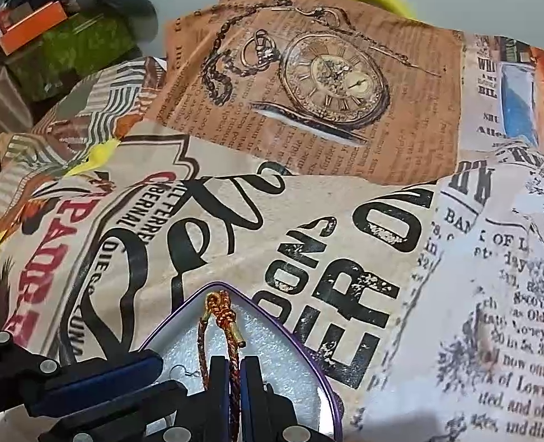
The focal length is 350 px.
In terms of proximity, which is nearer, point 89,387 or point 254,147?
point 89,387

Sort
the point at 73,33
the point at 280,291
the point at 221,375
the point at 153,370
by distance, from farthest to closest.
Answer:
the point at 73,33 > the point at 280,291 > the point at 153,370 > the point at 221,375

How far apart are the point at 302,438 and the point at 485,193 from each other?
20.8 centimetres

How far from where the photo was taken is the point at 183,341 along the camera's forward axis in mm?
150

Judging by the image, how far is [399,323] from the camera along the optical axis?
158mm

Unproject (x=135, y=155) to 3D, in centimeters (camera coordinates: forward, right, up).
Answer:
(37.1, -15.3, 8.0)

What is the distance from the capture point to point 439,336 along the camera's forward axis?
0.151 meters

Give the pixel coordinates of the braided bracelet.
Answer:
[221, 313]

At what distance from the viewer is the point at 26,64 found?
3.630 ft

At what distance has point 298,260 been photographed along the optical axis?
18.6cm

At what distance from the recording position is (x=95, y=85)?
2.762 ft

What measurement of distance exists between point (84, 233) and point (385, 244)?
19.3cm

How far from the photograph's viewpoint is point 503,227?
0.188 metres

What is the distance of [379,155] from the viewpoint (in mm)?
344

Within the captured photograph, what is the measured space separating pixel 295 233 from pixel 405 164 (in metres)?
0.194

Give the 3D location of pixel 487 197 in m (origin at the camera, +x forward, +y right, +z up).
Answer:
(0.204, 0.148, 0.022)

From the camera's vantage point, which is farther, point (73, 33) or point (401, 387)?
point (73, 33)

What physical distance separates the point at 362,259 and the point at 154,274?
0.397 feet
